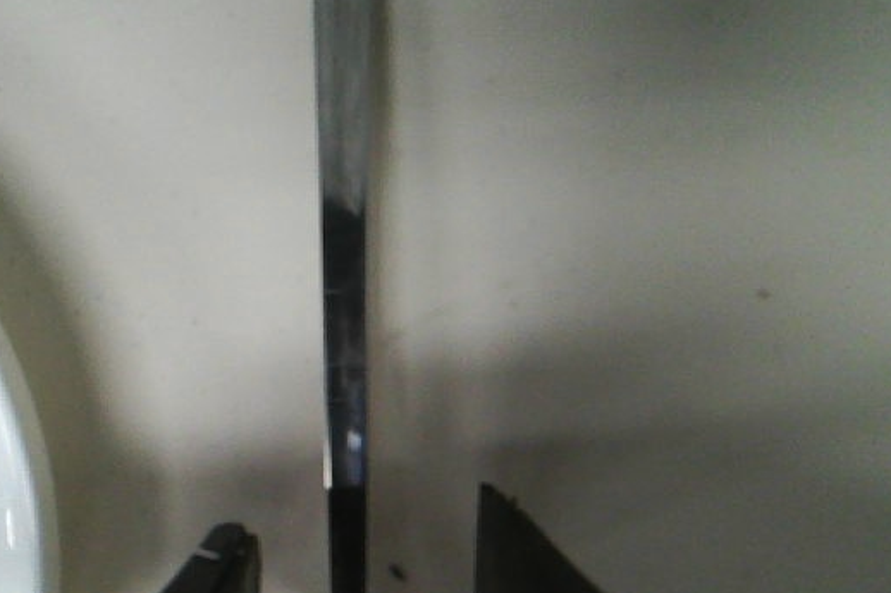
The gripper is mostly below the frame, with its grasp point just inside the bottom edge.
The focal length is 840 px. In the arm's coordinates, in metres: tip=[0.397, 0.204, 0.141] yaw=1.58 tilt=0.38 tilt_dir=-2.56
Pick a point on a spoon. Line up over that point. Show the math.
Spoon: at (348, 301)
Going straight down, the gripper lands at: (402, 545)
Error right in the image ≈ -0.008 m
Error up in the image ≈ 0.040 m
Image right, in the arm's axes = (cos(yaw), sin(yaw)) = (cos(1.58), sin(1.58)) = (-0.009, 1.000)
Image up, in the arm's axes = (-sin(yaw), cos(yaw)) = (-1.000, -0.009)
Move = error right · image right + error up · image up = -0.008 · (-0.009, 1.000) + 0.040 · (-1.000, -0.009) = (-0.040, -0.008) m
Goal = tip + move = (0.397, 0.204) + (-0.040, -0.008) = (0.357, 0.196) m
Length of the move = √((-0.040)² + (-0.008)²) = 0.041 m
Lined up to begin with (within 0.02 m)? 0.041 ≥ 0.02, so no
